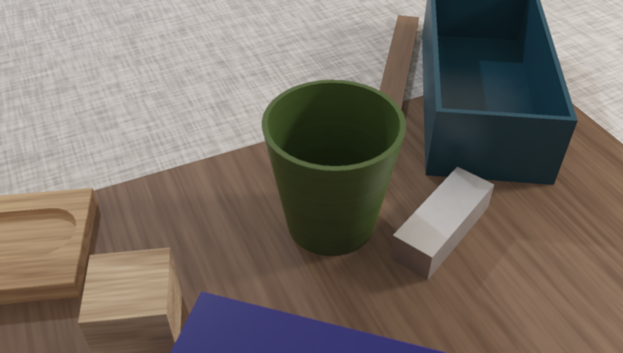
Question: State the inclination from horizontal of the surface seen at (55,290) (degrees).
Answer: 90

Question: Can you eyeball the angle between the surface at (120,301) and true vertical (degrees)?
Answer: 90

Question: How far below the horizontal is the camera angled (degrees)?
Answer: 44

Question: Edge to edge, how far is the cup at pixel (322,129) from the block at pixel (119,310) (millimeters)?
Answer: 64

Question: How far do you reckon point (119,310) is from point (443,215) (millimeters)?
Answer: 178

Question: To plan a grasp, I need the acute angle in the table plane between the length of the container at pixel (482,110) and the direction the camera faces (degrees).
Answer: 7

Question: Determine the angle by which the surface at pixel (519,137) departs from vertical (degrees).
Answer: 0

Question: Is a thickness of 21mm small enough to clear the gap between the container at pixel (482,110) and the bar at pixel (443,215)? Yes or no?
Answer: no

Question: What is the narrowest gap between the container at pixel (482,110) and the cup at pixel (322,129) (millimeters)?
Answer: 40

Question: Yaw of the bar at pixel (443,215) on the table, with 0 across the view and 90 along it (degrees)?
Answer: 51

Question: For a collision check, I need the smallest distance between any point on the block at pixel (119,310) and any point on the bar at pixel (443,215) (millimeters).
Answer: 117

